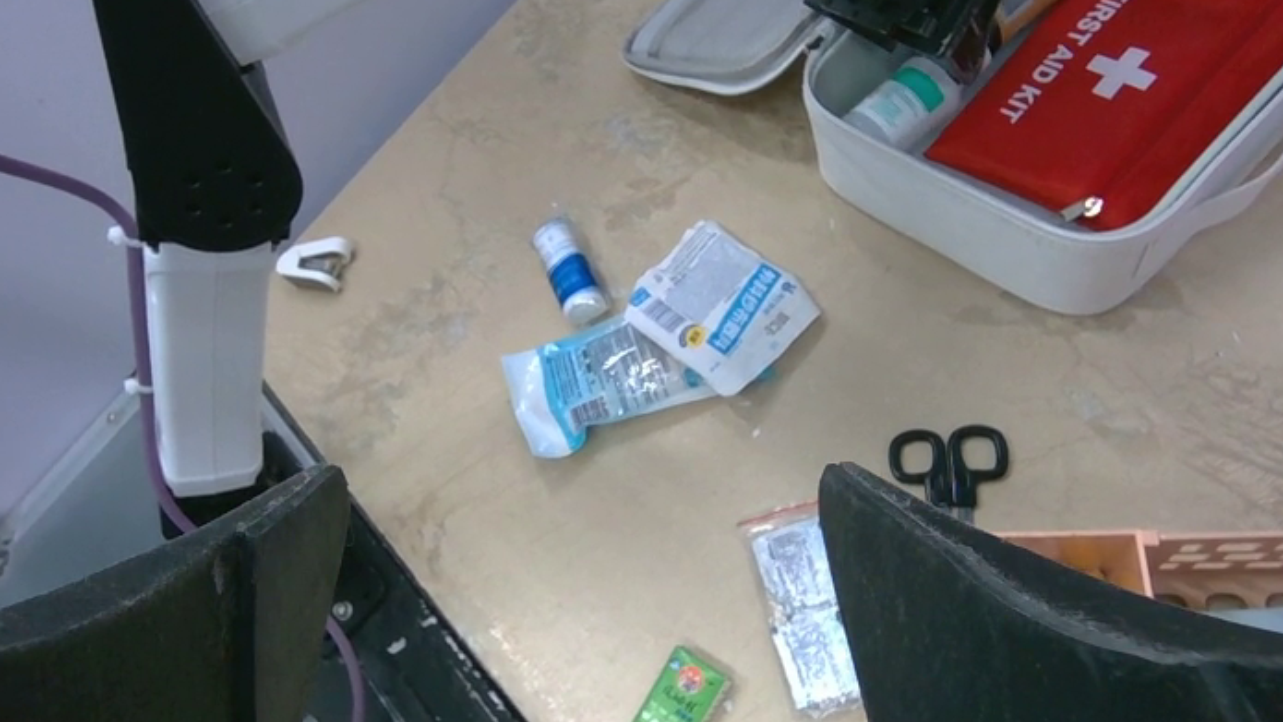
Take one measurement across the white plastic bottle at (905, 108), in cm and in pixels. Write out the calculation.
Real size ≈ 4.0 cm
Endpoints: (884, 83), (925, 131)
Apparent size = sqrt((925 - 884)^2 + (131 - 83)^2) = 63 px
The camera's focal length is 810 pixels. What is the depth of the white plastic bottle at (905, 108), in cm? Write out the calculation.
Depth = focal length * real size / apparent size = 810 * 4.0 / 63 = 51.4 cm
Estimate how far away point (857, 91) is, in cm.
53.1
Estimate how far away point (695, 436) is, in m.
0.529
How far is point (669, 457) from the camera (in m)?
0.530
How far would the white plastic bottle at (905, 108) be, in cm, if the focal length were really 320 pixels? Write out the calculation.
Depth = focal length * real size / apparent size = 320 * 4.0 / 63 = 20.3 cm
